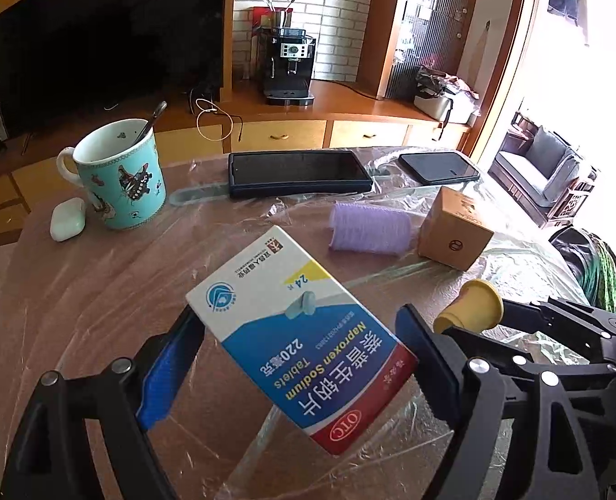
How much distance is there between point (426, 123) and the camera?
1.314m

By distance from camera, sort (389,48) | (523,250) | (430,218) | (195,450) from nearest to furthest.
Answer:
1. (195,450)
2. (430,218)
3. (523,250)
4. (389,48)

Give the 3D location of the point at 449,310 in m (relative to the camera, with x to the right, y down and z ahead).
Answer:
(0.082, 0.036, 0.145)

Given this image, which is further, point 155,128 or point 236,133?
point 236,133

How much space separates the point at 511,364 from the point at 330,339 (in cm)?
9.3

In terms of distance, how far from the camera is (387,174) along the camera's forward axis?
0.341 metres

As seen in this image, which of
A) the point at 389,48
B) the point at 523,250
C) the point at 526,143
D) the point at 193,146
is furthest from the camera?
the point at 526,143

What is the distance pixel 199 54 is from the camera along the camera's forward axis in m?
0.925

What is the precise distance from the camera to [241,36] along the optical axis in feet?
3.806

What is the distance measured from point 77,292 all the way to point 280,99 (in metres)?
1.168

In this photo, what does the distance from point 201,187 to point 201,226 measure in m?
0.057

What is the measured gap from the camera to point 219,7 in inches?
30.43

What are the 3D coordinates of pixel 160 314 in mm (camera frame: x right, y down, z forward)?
(-109, 49, 184)

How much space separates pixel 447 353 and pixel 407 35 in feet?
5.786

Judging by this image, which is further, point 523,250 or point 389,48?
point 389,48

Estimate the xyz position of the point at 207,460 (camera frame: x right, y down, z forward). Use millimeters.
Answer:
(-59, 128, 126)

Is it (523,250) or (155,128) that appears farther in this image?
(155,128)

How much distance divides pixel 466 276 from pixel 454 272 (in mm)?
15

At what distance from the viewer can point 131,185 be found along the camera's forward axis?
0.203m

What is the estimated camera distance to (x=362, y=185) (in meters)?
0.300

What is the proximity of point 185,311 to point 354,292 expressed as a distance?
0.493 ft

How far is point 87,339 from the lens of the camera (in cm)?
15.6

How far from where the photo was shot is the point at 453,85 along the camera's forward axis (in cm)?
115.5
